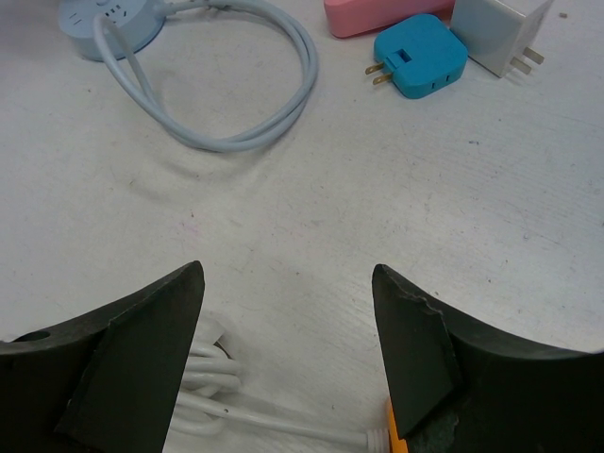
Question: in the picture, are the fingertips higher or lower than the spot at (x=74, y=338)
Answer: higher

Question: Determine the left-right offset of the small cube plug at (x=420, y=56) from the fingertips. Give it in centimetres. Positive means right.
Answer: 9.7

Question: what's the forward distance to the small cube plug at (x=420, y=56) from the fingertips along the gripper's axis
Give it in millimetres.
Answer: 205

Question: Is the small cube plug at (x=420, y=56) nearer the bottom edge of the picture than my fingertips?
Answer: no

